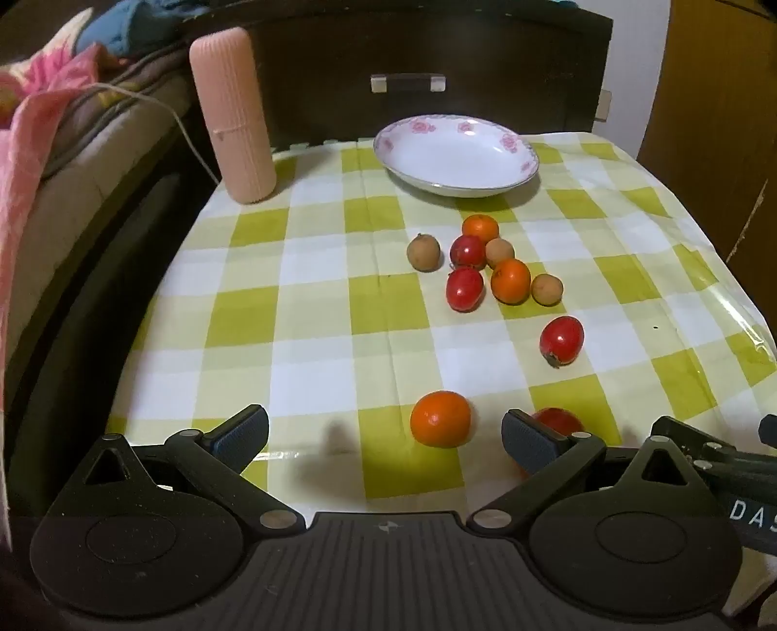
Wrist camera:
**Question:** If the red tomato at <562, 336> had been mistakenly moved to exactly where the small orange at <441, 417> is, which way would it need to go back in the image, left or right?
**Answer:** right

**Question:** If something were placed exactly halfway between the small orange at <441, 417> and the red tomato at <562, 336>, would it appear to the left of the small orange at <441, 417>?
**Answer:** no

